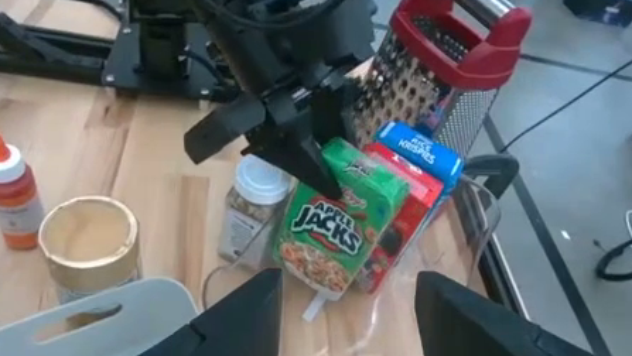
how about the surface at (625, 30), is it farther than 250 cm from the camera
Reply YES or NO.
YES

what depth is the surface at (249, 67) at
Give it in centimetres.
31.5

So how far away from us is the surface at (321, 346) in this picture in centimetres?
39.1

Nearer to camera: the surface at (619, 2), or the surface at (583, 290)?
surface at (583, 290)

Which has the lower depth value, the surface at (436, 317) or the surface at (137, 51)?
surface at (436, 317)

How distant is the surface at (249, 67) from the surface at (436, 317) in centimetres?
25.6

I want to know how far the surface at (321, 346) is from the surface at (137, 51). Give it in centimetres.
41.3

